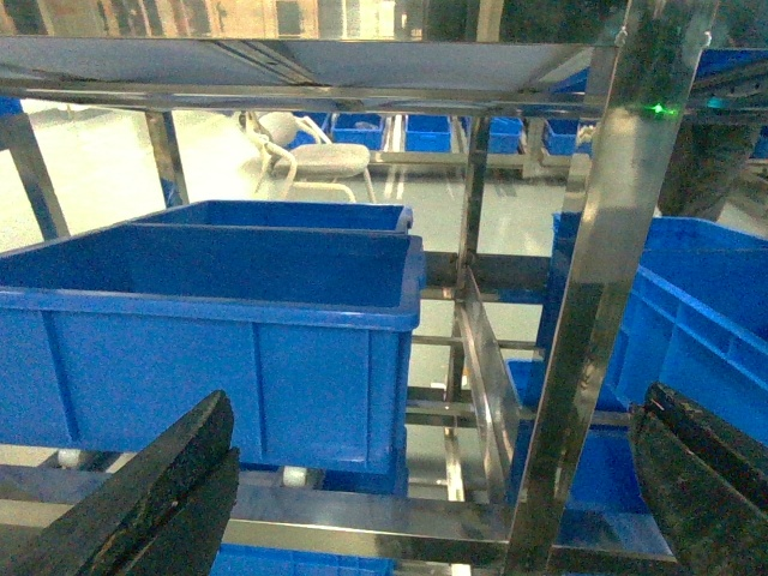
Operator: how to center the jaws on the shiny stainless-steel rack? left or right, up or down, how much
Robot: 4.2 in right and 2.1 in up in the end effector's frame.
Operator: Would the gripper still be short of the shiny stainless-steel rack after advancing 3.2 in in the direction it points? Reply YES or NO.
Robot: YES
